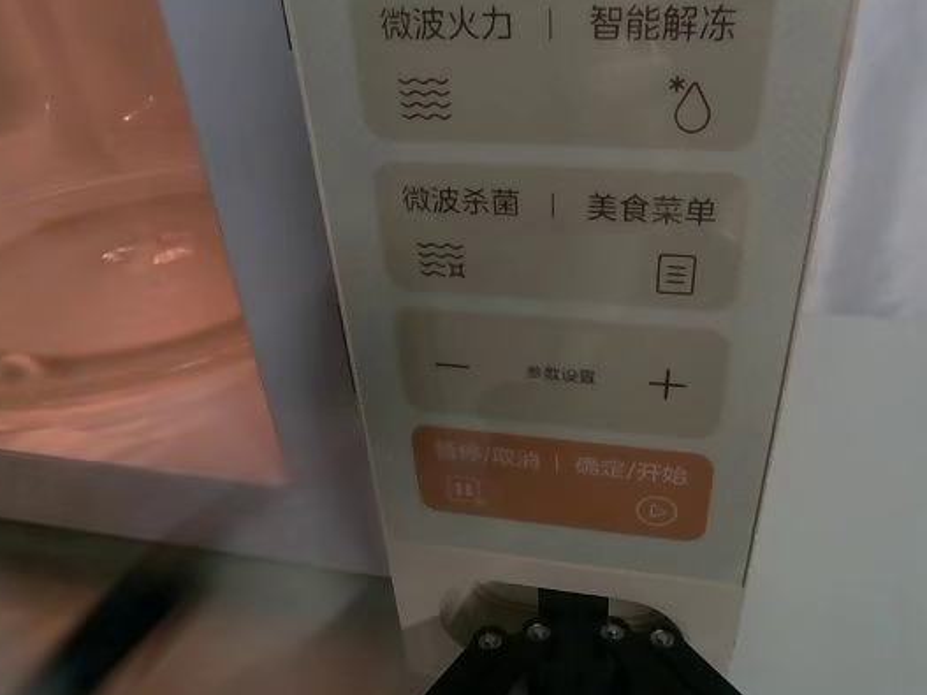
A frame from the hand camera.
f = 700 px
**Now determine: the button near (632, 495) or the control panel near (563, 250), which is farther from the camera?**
button

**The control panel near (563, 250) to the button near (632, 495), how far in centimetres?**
5.3

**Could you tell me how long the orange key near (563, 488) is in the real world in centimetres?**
5.8

